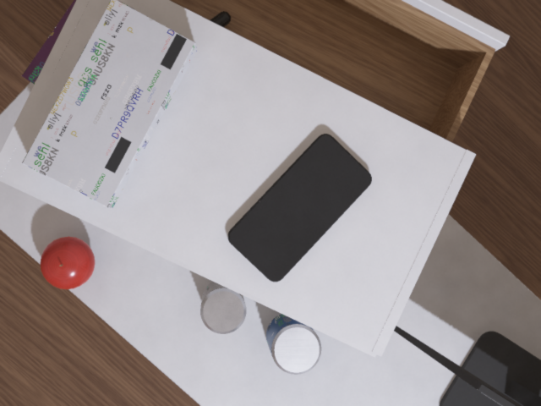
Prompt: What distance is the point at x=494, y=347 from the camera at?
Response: It's about 42.1 in away.

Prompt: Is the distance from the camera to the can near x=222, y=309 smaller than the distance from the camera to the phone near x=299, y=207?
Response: No

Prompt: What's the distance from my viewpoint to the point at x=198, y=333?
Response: The depth is 40.9 in.

